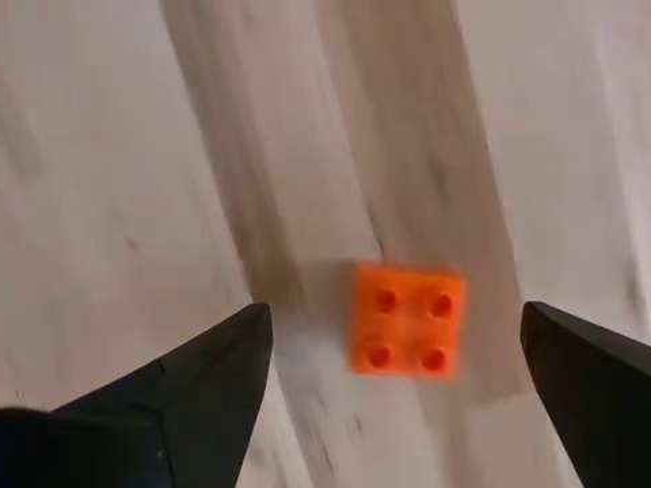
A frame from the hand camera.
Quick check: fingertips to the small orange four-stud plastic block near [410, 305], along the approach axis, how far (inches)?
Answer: 0.8
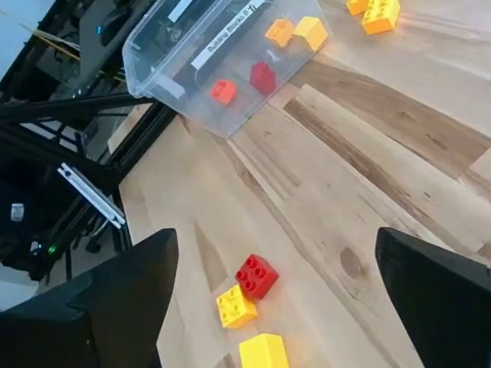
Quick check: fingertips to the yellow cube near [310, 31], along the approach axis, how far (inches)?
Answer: 14.2
